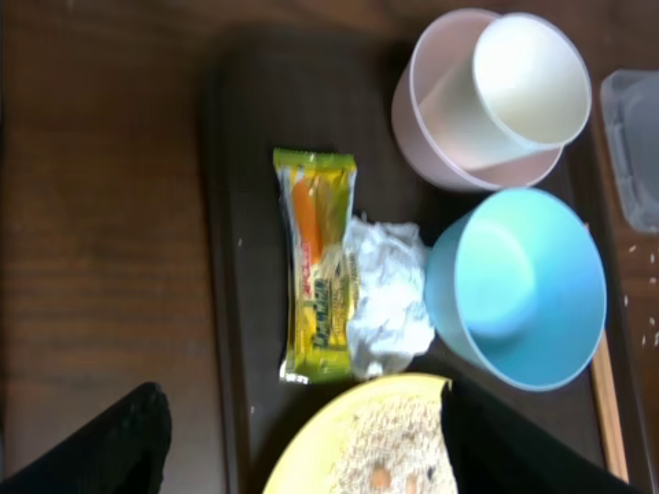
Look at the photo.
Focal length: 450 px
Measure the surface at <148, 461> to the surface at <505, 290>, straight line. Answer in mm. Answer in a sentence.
The distance of the surface at <148, 461> from the surface at <505, 290> is about 283 millimeters.

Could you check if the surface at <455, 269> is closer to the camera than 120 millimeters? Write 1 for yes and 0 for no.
0

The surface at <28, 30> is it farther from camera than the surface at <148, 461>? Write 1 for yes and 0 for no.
1

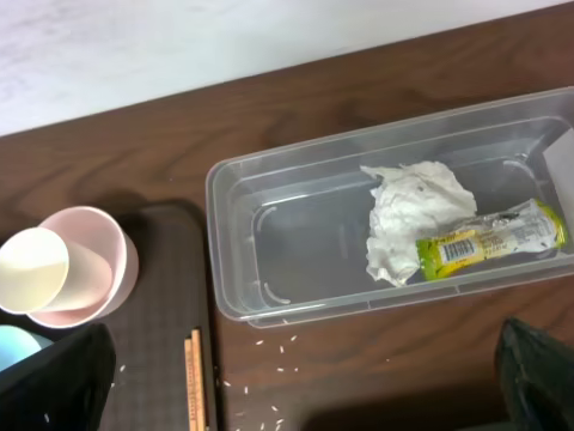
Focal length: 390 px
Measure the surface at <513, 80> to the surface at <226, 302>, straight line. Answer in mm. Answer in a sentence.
The distance of the surface at <513, 80> from the surface at <226, 302> is about 382 millimeters.

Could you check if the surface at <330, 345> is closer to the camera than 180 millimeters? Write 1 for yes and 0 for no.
0

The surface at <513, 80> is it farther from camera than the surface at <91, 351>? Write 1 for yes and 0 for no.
1

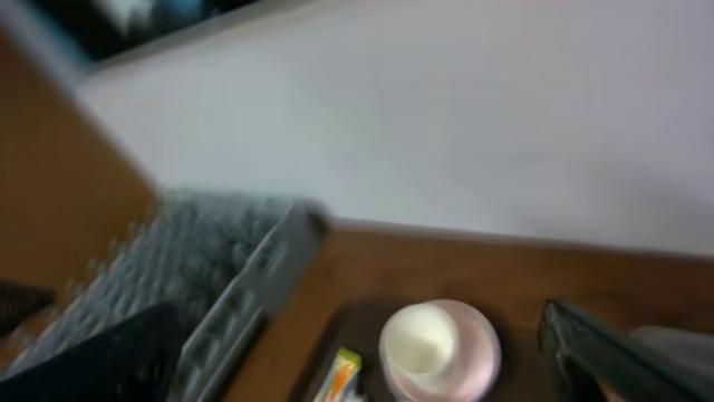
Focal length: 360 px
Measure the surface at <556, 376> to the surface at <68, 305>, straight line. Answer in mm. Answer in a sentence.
The distance of the surface at <556, 376> from the surface at <68, 305> is about 882 millimeters.

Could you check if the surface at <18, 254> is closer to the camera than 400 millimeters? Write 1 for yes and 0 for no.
0

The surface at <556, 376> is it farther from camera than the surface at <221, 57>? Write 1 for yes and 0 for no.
0

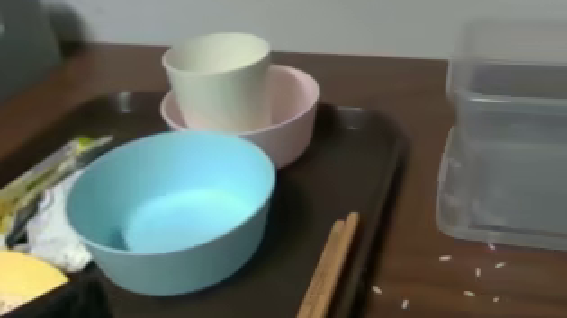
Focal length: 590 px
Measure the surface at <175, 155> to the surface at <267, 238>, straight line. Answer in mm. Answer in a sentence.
The distance of the surface at <175, 155> from the surface at <267, 238> is about 84 millimeters.

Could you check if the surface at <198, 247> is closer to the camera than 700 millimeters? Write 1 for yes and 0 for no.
1

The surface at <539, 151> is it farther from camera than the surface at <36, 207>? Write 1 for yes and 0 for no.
0

